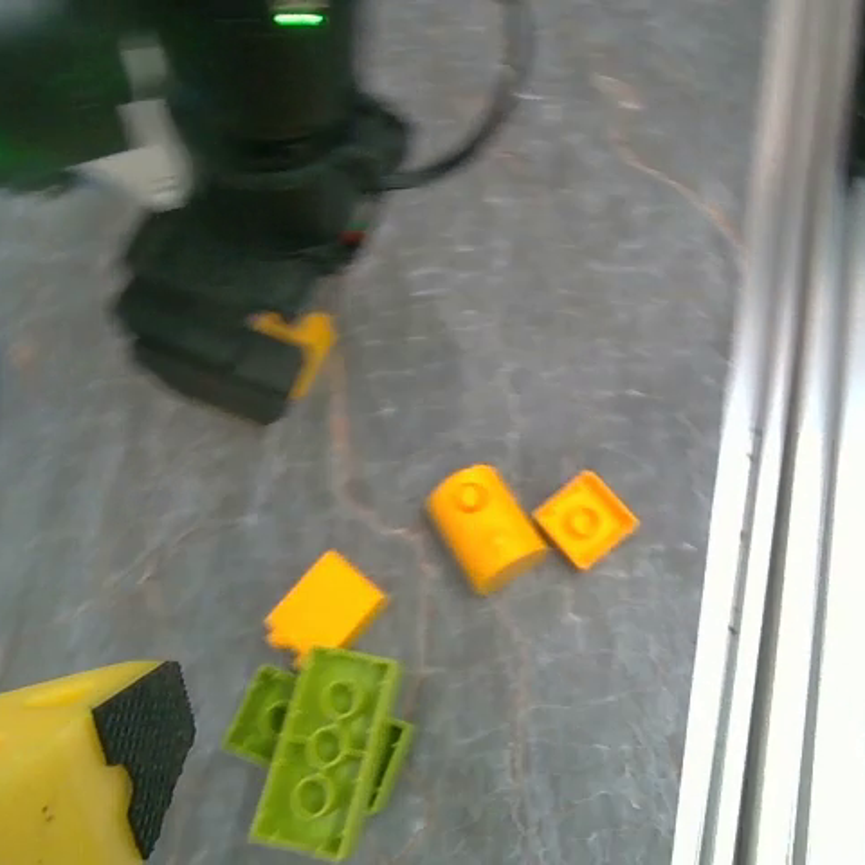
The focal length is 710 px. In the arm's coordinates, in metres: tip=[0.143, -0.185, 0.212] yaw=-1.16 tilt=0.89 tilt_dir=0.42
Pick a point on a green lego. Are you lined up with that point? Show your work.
Green lego: pixel (321, 748)
Going straight down, the gripper lands at: (547, 740)
Error right in the picture: about -0.078 m
Error up in the picture: about -0.003 m
Picture right, in the arm's axes = (cos(yaw), sin(yaw)) = (cos(-1.16), sin(-1.16)) = (0.399, -0.917)
Picture up, in the arm's axes = (-sin(yaw), cos(yaw)) = (0.917, 0.399)
Move = error right * picture right + error up * picture up = -0.078 * (0.399, -0.917) + (-0.003) * (0.917, 0.399) = (-0.034, 0.070) m
Goal = tip + move = (0.143, -0.185) + (-0.034, 0.070) = (0.109, -0.115) m
Distance to move = sqrt((-0.034)^2 + 0.070^2) = 0.078 m
Lined up (within 0.02 m)? 0.078 >= 0.02, so no
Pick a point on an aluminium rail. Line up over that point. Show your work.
Aluminium rail: pixel (802, 541)
Going straight down, the gripper lands at: (547, 740)
Error right in the picture: about 0.111 m
Error up in the picture: about 0.078 m
Picture right, in the arm's axes = (cos(yaw), sin(yaw)) = (cos(-1.16), sin(-1.16)) = (0.399, -0.917)
Picture up, in the arm's axes = (-sin(yaw), cos(yaw)) = (0.917, 0.399)
Move = error right * picture right + error up * picture up = 0.111 * (0.399, -0.917) + 0.078 * (0.917, 0.399) = (0.116, -0.071) m
Goal = tip + move = (0.143, -0.185) + (0.116, -0.071) = (0.259, -0.256) m
Distance to move = sqrt(0.116^2 + (-0.071)^2) = 0.136 m
Lined up to begin with (within 0.02 m)? 0.136 >= 0.02, so no
